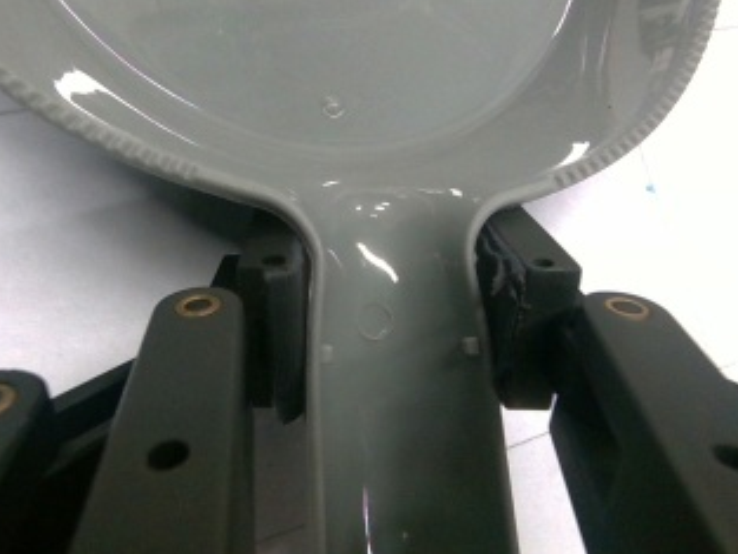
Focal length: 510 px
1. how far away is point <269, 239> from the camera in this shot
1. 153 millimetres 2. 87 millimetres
2.
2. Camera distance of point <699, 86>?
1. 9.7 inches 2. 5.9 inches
2.
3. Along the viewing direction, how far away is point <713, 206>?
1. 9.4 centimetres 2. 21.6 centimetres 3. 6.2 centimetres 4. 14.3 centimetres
4.
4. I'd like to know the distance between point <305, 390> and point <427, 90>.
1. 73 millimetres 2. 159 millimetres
1.
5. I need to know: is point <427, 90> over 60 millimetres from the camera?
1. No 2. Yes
2.
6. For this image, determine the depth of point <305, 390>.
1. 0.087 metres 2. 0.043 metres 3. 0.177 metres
1.
